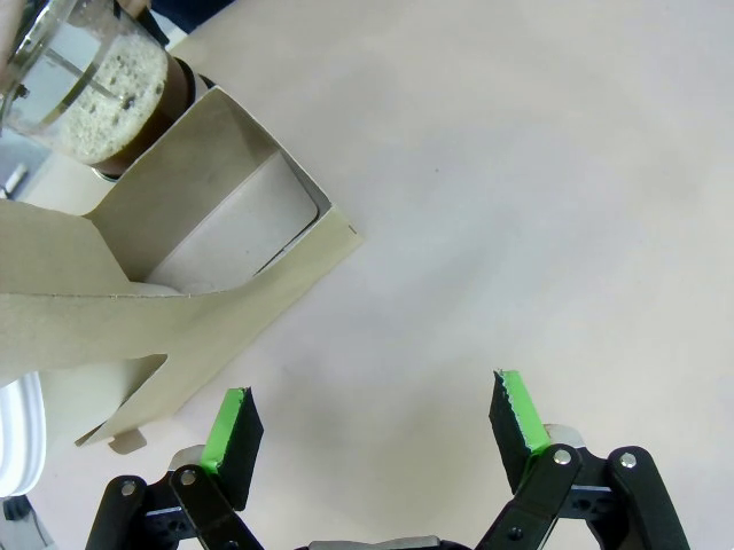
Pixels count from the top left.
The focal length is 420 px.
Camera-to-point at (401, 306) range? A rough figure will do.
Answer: 24 centimetres
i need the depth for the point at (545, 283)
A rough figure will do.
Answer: 23 centimetres
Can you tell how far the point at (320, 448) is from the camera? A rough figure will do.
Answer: 24 centimetres
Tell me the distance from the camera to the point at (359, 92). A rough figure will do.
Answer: 26 centimetres
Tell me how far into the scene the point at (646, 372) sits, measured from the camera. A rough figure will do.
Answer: 22 centimetres
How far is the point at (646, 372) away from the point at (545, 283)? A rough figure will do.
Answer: 9 centimetres
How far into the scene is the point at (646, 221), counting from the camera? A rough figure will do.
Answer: 22 centimetres
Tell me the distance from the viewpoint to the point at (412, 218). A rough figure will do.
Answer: 25 centimetres
